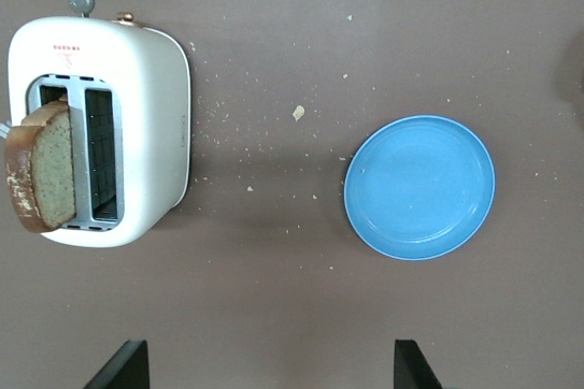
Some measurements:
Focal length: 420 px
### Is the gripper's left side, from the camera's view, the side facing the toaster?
yes

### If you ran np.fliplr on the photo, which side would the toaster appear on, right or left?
right

